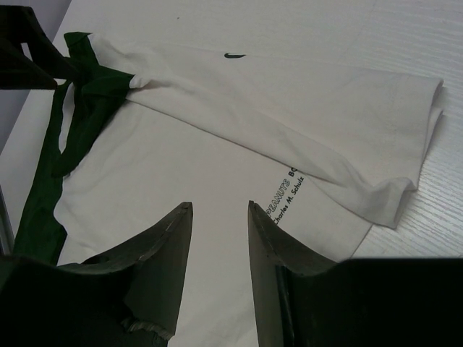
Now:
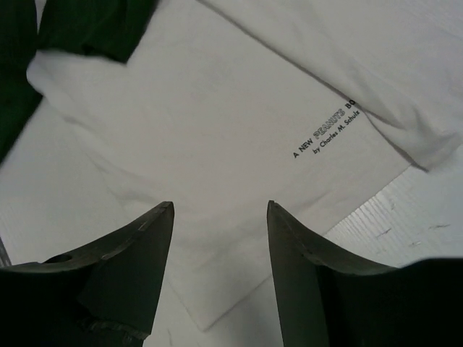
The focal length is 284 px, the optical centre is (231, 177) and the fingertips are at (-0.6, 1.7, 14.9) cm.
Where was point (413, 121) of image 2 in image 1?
[348, 177]
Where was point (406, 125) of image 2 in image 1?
[343, 182]
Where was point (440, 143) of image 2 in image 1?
[382, 197]
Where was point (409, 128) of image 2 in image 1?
[348, 185]
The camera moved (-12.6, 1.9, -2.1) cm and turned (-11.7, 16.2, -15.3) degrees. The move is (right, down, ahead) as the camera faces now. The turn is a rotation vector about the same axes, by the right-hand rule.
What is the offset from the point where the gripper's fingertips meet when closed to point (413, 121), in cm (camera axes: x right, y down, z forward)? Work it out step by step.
In image 1: (348, 177)
Lens distortion: small
With the camera's turn undone = (348, 177) rotated by (11.7, -16.2, 15.3) degrees = (267, 140)
Shift in x = 267 − 413 = -146 px
Pixels from centre = 267 − 231 = 36 px
Depth = (focal length × move right − pixels from centre × move ahead) ÷ shift = (284 × (-12.6) − 36 × (-2.1)) ÷ (-146) = (-3578.4 − (-75.6)) ÷ (-146) = -3502.8 ÷ (-146) = 24.0 cm
Right of the camera ≈ 15.6 cm
Down from the camera ≈ -4.8 cm
From the fingertips = (right, down, depth) − fingertips = (15.6, -4.8, 24.0) − (-0.6, 1.7, 14.9) = (16.2, -6.5, 9.1) cm
Is that point where the fingertips would close? no
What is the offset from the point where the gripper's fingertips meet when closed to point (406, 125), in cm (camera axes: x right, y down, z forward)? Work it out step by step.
In image 1: (343, 182)
Lens distortion: small
With the camera's turn undone = (343, 182) rotated by (11.7, -16.2, 15.3) degrees = (261, 143)
Shift in x = 261 − 406 = -145 px
Pixels from centre = 261 − 231 = 30 px
Depth = (focal length × move right − pixels from centre × move ahead) ÷ shift = (284 × (-12.6) − 30 × (-2.1)) ÷ (-145) = (-3578.4 − (-63)) ÷ (-145) = -3515.4 ÷ (-145) = 24.2 cm
Right of the camera = (x − centre x) × depth ÷ focal length = (406 − 231) × 24.2 ÷ 284 = 14.9 cm
Down from the camera = (y − centre y) × depth ÷ focal length = (125 − 177) × 24.2 ÷ 284 = -4.4 cm
From the fingertips = (right, down, depth) − fingertips = (14.9, -4.4, 24.2) − (-0.6, 1.7, 14.9) = (15.5, -6.1, 9.3) cm
Is that point where the fingertips would close? no
